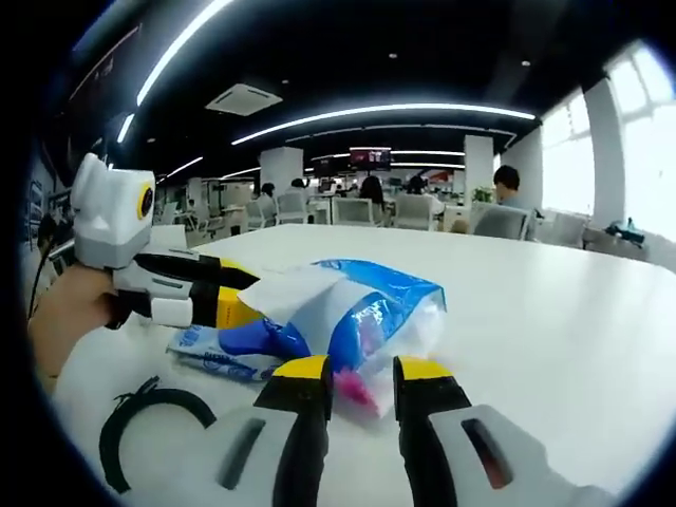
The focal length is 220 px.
Question: Of pixel (470,115) and pixel (487,180), is the latter farther from the camera? Yes or no?
Answer: yes

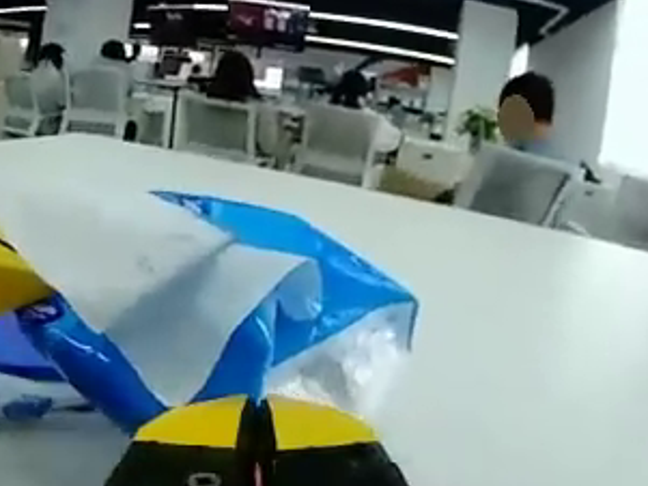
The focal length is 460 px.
Question: Of pixel (412,392) and pixel (224,362), is the latter farther from the camera? Yes or no?
Answer: no

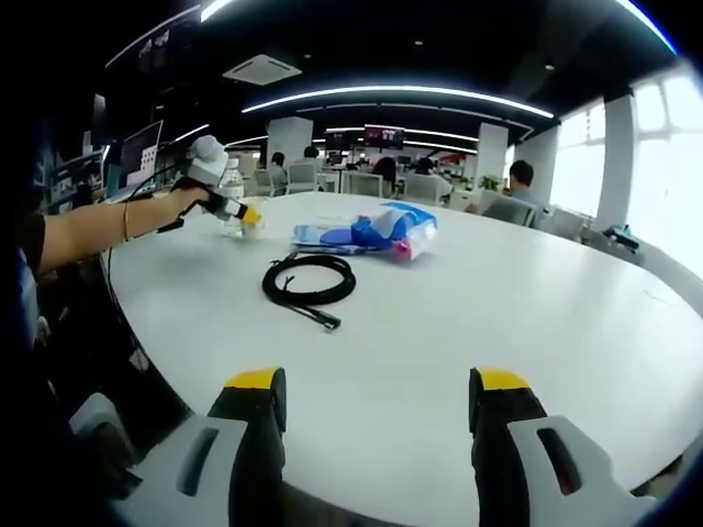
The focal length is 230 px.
Question: Of pixel (370,177) and pixel (501,138), is the latter farther from the camera? Yes or no?
Answer: yes

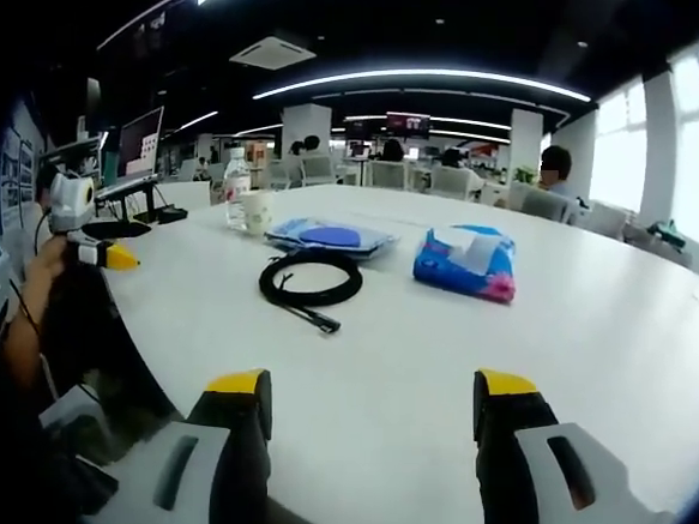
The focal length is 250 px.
Question: Of pixel (403,176) and pixel (249,312), is the latter farther from the camera? Yes or no?
Answer: no

